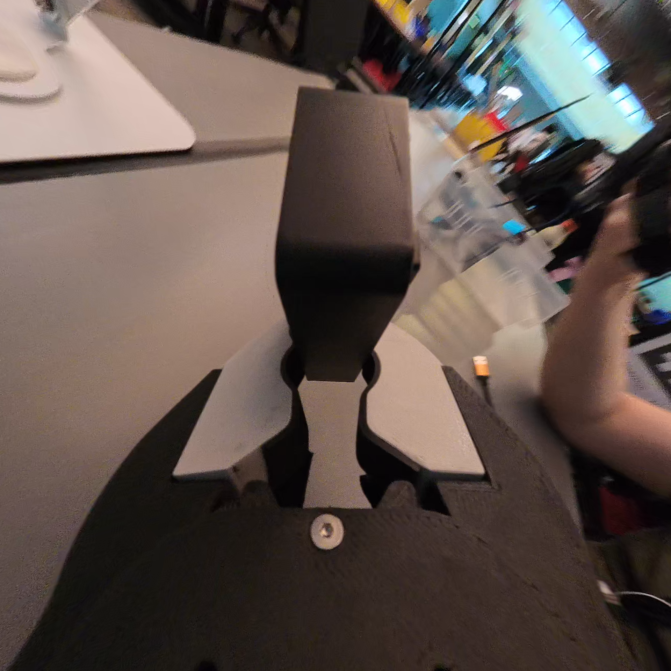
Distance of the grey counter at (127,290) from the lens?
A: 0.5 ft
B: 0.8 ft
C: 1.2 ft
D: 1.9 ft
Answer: A
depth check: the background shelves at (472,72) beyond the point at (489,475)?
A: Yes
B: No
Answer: A
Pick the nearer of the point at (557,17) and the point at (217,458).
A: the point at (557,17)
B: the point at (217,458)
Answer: B
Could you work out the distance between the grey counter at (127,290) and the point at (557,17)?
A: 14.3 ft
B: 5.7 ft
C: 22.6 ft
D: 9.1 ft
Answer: C
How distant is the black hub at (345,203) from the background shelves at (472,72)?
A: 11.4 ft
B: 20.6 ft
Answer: B
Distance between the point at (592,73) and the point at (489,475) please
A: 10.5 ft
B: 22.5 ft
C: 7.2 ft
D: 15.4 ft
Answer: B
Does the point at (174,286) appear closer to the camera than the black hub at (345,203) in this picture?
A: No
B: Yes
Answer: A
